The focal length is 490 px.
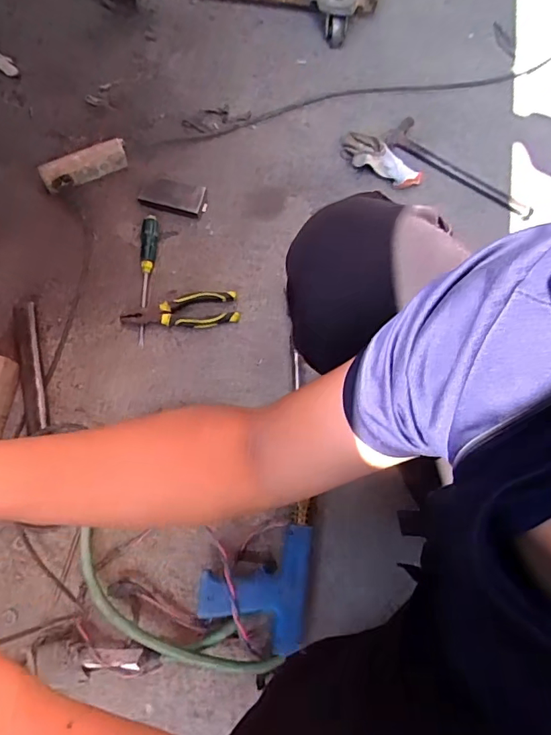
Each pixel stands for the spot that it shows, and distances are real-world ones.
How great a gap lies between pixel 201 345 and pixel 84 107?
555mm

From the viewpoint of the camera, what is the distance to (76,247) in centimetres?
88.3

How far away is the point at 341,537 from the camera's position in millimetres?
754

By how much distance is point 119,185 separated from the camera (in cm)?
91.4

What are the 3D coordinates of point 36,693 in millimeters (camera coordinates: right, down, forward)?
(-142, 193, 291)

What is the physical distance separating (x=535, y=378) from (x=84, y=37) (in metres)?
1.165

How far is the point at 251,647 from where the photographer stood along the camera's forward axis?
0.697 metres

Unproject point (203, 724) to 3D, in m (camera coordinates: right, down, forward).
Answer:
(-0.100, 0.492, 0.676)

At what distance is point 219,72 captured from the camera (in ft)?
3.292

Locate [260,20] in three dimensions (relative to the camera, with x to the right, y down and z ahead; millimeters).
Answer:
(-31, -734, 1038)

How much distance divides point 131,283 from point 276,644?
2.008 feet

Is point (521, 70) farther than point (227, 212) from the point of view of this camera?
Yes

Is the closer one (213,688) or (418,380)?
(418,380)

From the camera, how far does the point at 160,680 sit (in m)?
0.683

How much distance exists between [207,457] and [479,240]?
0.747m

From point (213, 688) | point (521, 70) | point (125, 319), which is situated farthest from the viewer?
point (521, 70)

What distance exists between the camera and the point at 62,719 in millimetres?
286

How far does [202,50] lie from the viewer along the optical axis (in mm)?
1022

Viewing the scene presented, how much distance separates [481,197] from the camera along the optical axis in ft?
2.990

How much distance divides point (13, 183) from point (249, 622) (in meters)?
0.905

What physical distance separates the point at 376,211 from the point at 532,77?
2.857 feet

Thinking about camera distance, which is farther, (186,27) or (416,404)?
(186,27)

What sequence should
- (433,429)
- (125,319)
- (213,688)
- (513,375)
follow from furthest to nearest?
(125,319) → (213,688) → (433,429) → (513,375)
